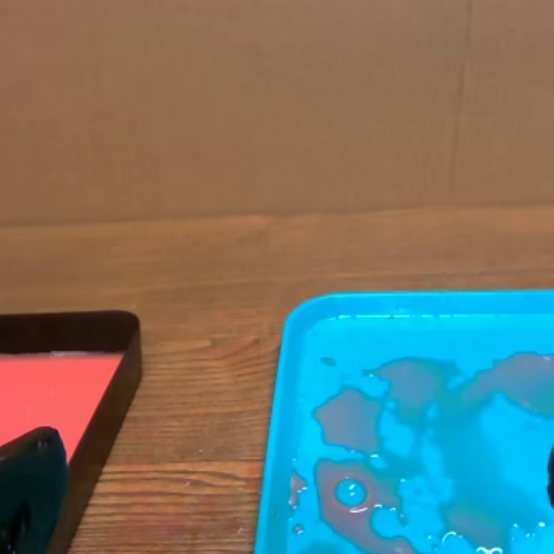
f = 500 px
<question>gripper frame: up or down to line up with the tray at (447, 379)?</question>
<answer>Down.</answer>
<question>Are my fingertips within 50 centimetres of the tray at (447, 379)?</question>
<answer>Yep.</answer>
